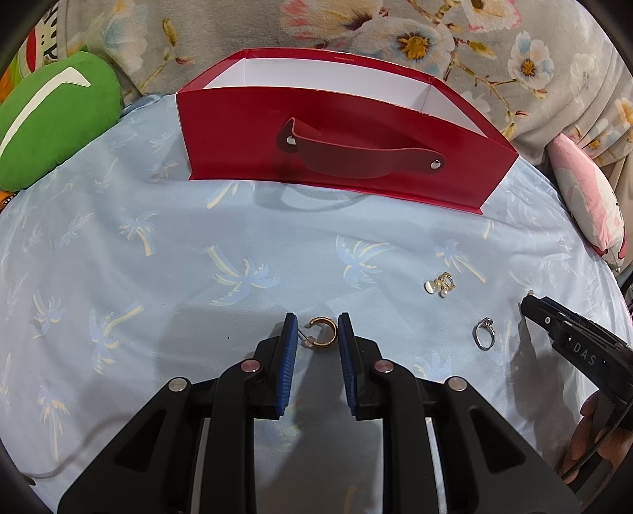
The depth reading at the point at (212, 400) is 6.3 cm.
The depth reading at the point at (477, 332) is 13.9 cm.
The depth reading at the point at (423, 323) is 14.0 cm.
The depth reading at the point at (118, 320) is 10.9 cm.
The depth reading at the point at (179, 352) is 10.8 cm.
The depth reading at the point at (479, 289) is 16.5 cm.
